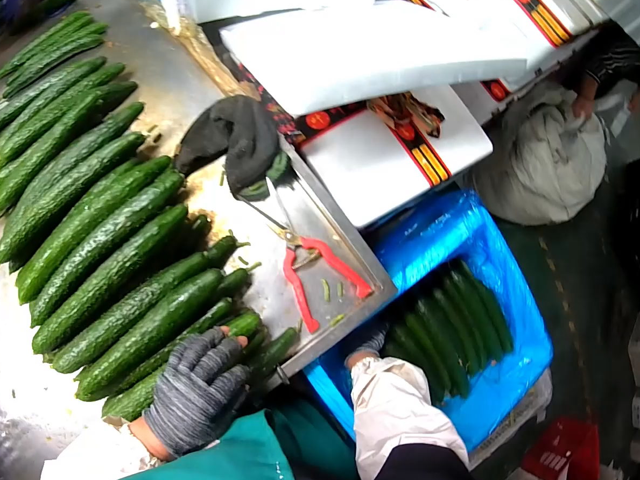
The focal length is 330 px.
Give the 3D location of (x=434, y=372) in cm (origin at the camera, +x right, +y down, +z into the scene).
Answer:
(25.6, 27.8, 65.0)

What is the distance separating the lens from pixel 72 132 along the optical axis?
0.368 metres

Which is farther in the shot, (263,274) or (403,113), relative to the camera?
(403,113)

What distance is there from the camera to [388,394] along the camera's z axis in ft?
1.419

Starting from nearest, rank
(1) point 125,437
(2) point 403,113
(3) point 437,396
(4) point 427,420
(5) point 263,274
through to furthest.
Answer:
(1) point 125,437, (4) point 427,420, (5) point 263,274, (2) point 403,113, (3) point 437,396

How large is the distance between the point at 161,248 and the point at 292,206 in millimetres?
196

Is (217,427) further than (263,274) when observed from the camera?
No

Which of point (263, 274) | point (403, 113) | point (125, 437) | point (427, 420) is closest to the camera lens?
point (125, 437)

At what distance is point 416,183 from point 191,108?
40.4 centimetres

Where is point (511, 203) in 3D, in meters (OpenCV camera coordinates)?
(0.842, -0.177, 1.274)

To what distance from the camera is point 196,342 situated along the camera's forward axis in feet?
1.004

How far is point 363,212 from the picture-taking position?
0.547 metres

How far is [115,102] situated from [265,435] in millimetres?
557

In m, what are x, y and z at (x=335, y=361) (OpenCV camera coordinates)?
(0.032, 0.216, 0.562)

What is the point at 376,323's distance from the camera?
0.602 meters

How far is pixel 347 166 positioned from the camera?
55.8 centimetres

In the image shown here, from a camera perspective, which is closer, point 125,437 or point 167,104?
point 125,437

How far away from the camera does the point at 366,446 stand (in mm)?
365

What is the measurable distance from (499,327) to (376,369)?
36.5 cm

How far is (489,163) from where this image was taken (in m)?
1.320

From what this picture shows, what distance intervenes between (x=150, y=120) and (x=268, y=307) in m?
0.362

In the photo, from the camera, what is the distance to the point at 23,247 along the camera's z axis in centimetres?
32.8

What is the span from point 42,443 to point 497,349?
0.954m
